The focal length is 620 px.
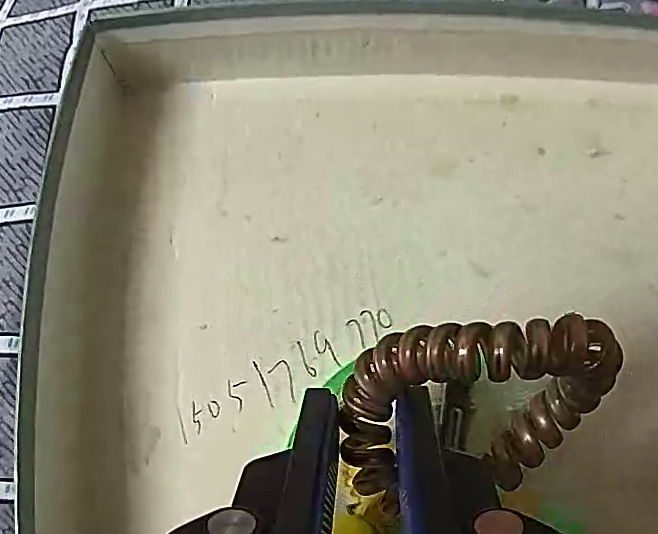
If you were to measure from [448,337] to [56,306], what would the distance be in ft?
0.316

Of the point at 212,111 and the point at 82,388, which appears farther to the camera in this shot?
the point at 212,111

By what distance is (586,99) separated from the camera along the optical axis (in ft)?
0.618

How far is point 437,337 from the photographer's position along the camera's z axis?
104mm

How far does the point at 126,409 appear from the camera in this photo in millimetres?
155

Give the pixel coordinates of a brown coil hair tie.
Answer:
(501, 364)

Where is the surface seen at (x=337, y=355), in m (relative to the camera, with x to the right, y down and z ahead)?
(0.002, 0.023, 0.159)

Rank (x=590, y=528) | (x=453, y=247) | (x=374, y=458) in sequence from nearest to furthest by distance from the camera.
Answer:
(x=374, y=458) < (x=590, y=528) < (x=453, y=247)

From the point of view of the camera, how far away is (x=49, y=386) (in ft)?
0.443

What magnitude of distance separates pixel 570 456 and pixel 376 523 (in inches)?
2.24

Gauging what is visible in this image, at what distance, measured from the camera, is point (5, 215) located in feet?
0.584

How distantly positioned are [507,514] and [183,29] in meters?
0.153

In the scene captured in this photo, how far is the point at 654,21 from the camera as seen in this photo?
0.167 m

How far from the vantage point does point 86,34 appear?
0.531ft

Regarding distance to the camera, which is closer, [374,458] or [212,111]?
[374,458]

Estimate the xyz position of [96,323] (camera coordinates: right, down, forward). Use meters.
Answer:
(-0.063, 0.015, 0.158)

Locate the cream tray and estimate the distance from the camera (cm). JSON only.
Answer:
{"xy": [261, 184], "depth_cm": 17.7}

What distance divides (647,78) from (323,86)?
0.371 feet

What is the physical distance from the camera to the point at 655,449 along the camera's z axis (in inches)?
5.86
